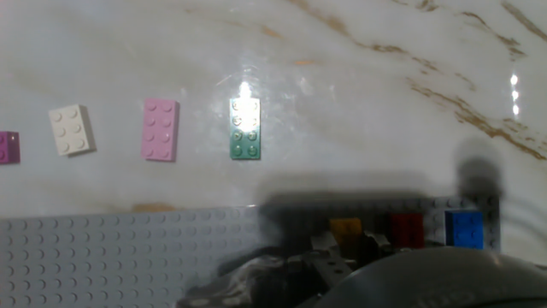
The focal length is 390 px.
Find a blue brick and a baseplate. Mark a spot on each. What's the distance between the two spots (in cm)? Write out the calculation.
Blue brick: pixel (462, 222), depth ~ 20.6 cm
Baseplate: pixel (120, 260), depth ~ 20.6 cm
Difference in the image plane ~ 18.2 cm
Depth difference = 20.6 - 20.6 = 0.0 cm
Distance = sqrt(difference in the image plane**2 + depth difference**2) = sqrt(18.2**2 + 0.0**2) = 18.2 cm
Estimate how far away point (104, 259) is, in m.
0.206
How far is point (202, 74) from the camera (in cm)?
21.2
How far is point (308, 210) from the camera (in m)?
0.212
